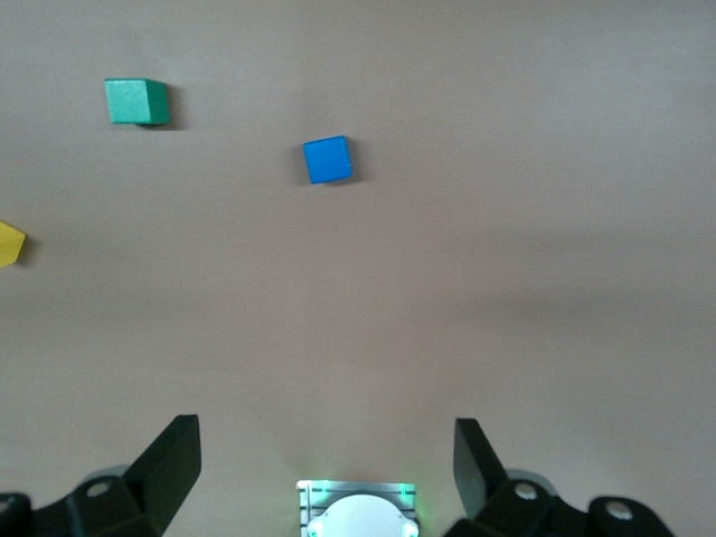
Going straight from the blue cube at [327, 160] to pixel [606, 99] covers 355 mm.
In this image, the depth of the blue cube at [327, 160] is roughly 519 mm.
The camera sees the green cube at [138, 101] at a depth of 498 mm.
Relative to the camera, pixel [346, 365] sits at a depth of 649 mm.
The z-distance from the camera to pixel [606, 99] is 532 mm.
